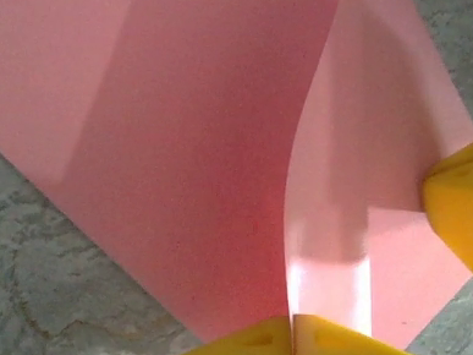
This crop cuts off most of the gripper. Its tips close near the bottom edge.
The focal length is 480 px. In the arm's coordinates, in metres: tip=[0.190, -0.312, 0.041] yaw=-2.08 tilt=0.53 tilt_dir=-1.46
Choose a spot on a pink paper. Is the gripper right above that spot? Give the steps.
Pink paper: at (125, 25)
Where the gripper would land: (246, 295)
Gap right in the picture ≈ -0.024 m
Gap up in the picture ≈ 0.062 m
Picture right, in the arm's axes = (cos(yaw), sin(yaw)) = (cos(-2.08), sin(-2.08)) = (-0.487, -0.873)
Picture up, in the arm's axes = (-sin(yaw), cos(yaw)) = (0.873, -0.487)
Move = gap right × picture right + gap up × picture up = -0.024 × (-0.487, -0.873) + 0.062 × (0.873, -0.487) = (0.066, -0.009) m
Target = tip + move = (0.190, -0.312) + (0.066, -0.009) = (0.256, -0.321) m
Length of the move = √(0.066² + (-0.009)²) = 0.067 m
Lined up (within 0.02 m)? 0.067 ≥ 0.02, so no
